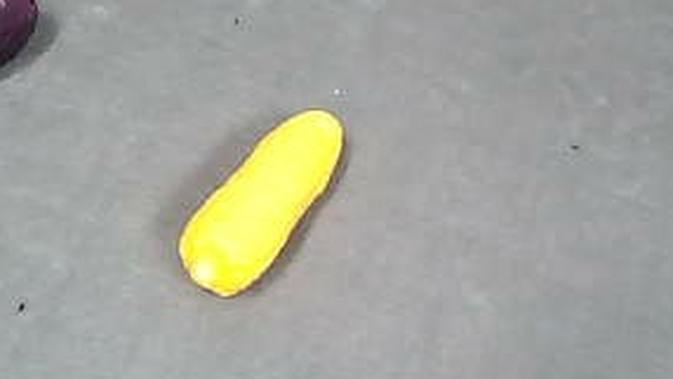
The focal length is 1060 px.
(1) What's the yellow fruit's width? Reply in plain English.
Solution: Around 1.6 in, I'd say.
(2) please estimate depth for the yellow fruit
Reply in plain English.
Solution: 20.2 in, roughly.
